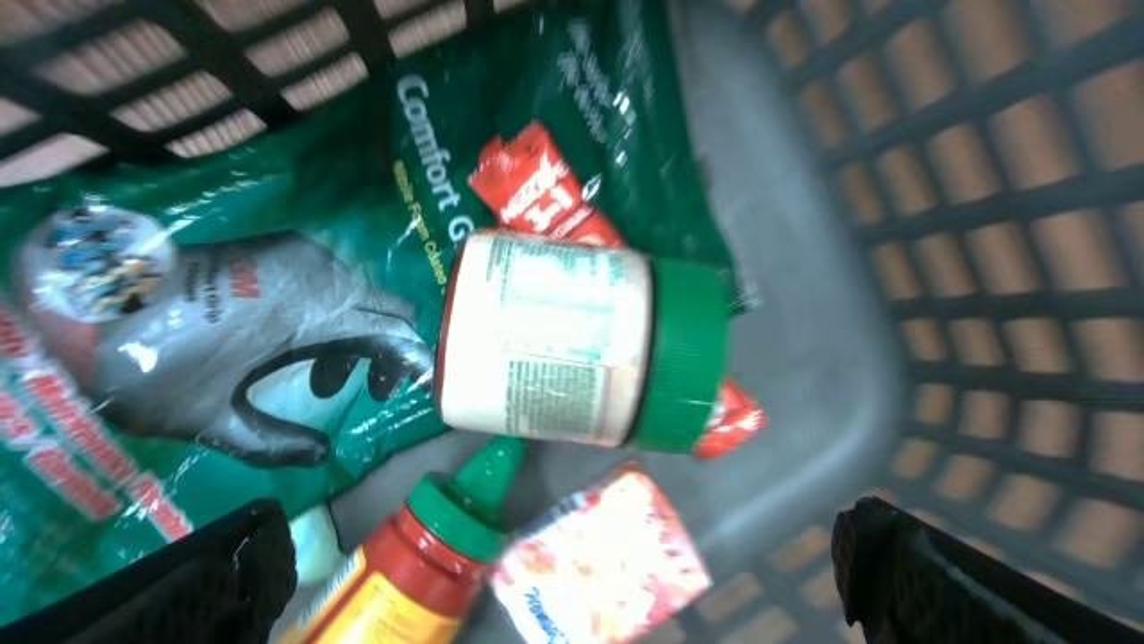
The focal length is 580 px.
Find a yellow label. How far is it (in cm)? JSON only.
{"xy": [383, 618], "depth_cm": 19.1}
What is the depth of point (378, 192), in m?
0.197
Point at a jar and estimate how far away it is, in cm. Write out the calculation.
Pixel: (581, 347)
Edges: (442, 325), (724, 363)
Apparent size = sqrt((724 - 442)^2 + (363 - 325)^2) = 285 px
Physical size ≈ 8.3 cm
Distance = focal length * physical size / apparent size = 580 * 8.3 / 285 = 16.9 cm
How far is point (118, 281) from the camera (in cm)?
15.4
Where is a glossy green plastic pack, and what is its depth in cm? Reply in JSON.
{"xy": [224, 279], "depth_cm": 17.1}
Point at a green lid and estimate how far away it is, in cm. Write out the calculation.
Pixel: (454, 507)
Edges: (419, 482), (501, 500)
Apparent size = sqrt((501 - 419)^2 + (500 - 482)^2) = 84 px
Physical size ≈ 3.0 cm
Distance = focal length * physical size / apparent size = 580 * 3.0 / 84 = 20.7 cm
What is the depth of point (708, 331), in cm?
17.2
